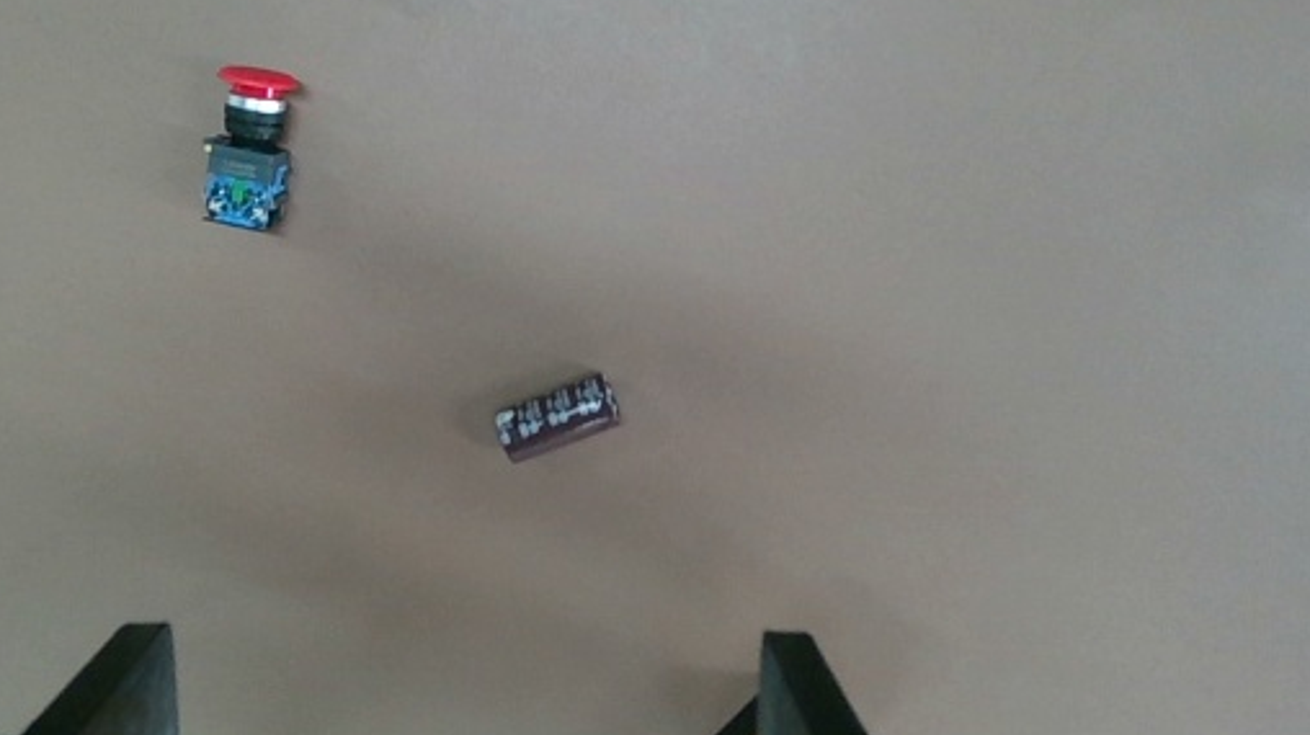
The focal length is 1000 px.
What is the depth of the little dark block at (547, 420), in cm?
52.4
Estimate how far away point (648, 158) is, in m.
0.514
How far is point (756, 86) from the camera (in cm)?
50.4
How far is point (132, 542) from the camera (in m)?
0.573
